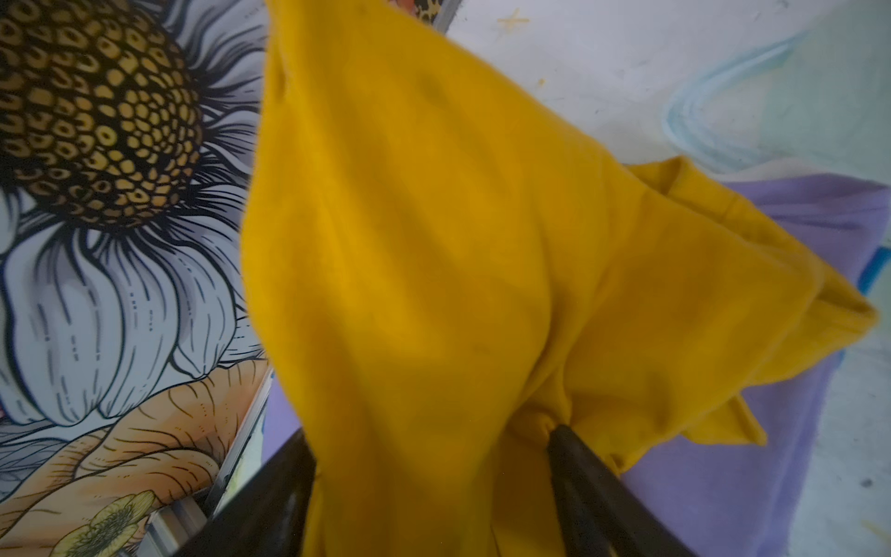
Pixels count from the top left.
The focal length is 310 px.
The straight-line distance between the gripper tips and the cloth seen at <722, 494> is 11.0 centimeters.
